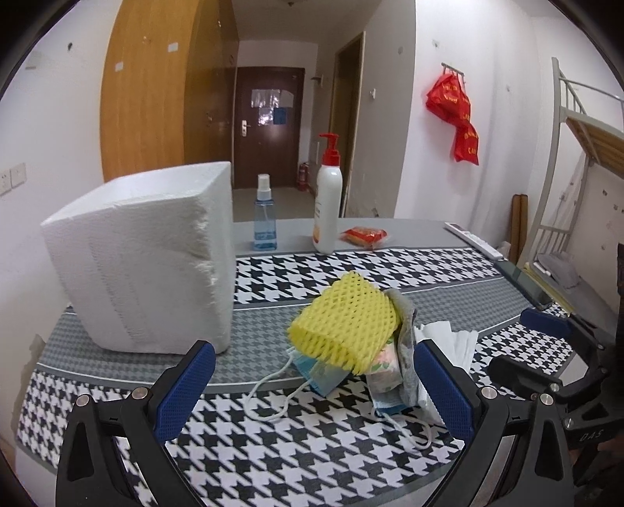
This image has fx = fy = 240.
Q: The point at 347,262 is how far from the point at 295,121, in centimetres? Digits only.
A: 363.8
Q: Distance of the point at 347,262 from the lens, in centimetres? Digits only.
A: 39.3
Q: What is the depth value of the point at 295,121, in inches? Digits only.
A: 125.6
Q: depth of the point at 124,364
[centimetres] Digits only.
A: 18.5
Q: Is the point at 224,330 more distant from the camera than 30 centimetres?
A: No.
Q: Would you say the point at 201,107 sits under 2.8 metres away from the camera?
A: Yes.
